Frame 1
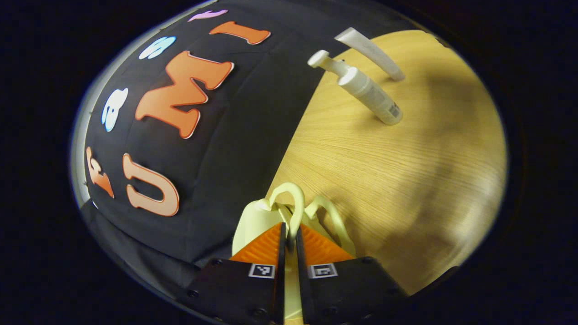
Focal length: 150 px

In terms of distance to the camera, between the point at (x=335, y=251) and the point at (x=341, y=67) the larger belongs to the point at (x=341, y=67).
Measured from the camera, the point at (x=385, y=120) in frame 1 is 22.3 cm away.
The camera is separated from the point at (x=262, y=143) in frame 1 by 62.2 cm.
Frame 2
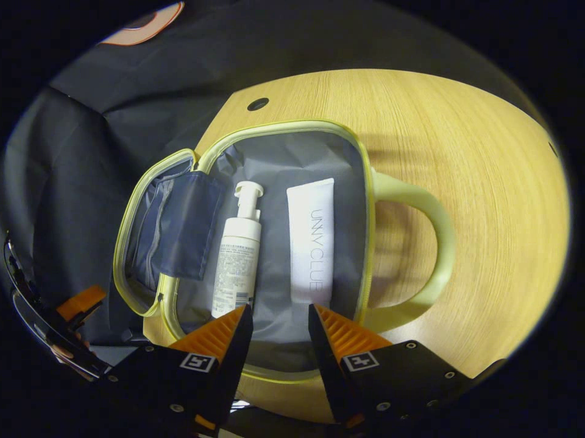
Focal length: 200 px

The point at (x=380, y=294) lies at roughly 17.5 cm from the camera.
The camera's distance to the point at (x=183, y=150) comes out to 27.4 cm.
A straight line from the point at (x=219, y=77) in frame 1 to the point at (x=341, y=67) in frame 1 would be 52.7 cm long.
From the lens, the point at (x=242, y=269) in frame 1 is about 5.7 cm away.
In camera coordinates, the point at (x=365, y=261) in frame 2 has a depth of 12.8 cm.
